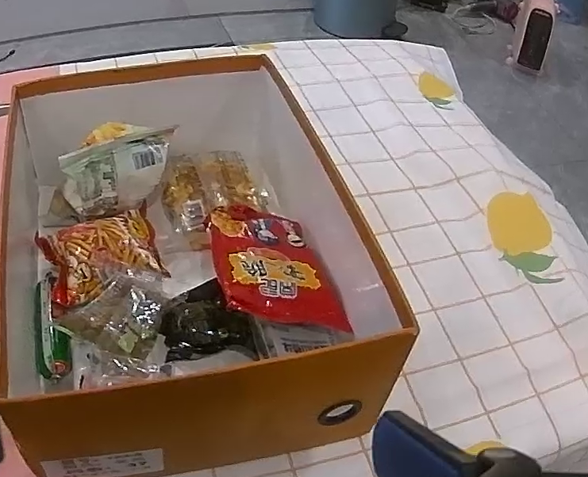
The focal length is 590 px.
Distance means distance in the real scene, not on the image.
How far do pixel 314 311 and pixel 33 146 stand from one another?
267 mm

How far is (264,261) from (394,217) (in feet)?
0.558

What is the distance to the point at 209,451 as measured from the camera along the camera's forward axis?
31.1 cm

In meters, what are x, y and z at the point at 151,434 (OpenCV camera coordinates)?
(-0.069, 0.098, 0.280)

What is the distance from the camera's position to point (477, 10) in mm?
1885

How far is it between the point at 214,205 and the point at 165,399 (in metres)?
0.202

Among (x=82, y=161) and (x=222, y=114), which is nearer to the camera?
(x=82, y=161)

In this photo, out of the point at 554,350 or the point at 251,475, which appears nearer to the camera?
the point at 251,475

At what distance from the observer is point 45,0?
1420 millimetres

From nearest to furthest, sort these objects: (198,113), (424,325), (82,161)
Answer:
(82,161), (424,325), (198,113)

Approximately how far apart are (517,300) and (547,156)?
0.997 metres

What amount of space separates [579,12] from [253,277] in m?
2.189

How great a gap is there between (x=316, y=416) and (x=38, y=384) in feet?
0.546

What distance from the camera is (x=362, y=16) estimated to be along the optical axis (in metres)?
1.561

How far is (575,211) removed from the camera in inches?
46.91

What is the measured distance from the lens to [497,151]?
0.598m

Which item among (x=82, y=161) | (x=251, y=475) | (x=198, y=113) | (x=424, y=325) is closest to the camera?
(x=251, y=475)

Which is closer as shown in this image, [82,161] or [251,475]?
[251,475]

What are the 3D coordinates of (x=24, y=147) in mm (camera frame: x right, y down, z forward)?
(-207, -73, 426)

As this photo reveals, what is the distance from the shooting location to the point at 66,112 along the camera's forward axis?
1.438 feet

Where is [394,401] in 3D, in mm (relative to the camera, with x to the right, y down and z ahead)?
(69, 105, 379)

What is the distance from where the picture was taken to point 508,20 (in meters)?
1.874

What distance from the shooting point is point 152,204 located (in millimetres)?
450
